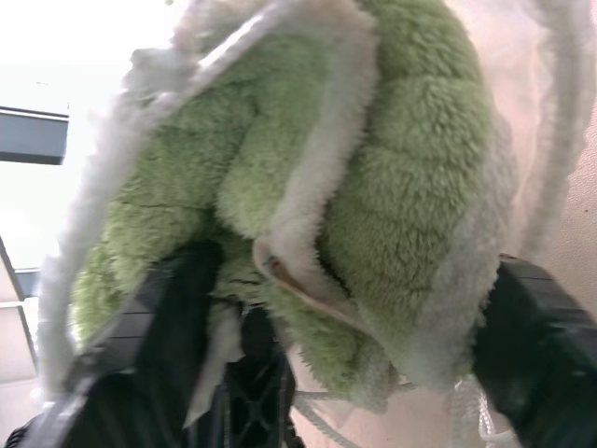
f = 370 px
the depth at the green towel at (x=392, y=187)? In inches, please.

2.5in

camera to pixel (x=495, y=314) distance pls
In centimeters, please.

6.7cm

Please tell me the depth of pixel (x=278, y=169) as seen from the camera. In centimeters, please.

7.2cm

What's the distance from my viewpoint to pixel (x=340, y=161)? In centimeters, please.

6.8cm

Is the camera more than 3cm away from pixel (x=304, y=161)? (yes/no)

yes

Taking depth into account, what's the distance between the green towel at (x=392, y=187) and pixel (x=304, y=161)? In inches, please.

0.7in

